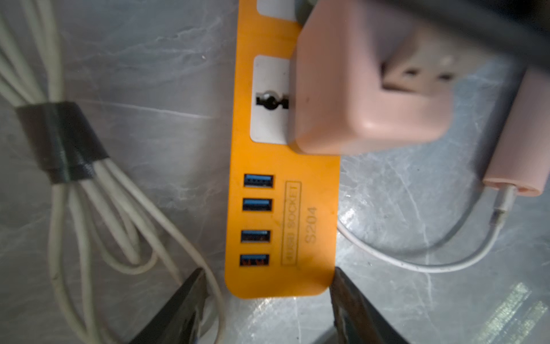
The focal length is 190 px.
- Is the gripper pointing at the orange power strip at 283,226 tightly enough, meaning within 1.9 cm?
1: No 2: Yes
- 1
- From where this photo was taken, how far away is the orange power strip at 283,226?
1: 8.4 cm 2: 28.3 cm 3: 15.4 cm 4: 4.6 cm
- 1
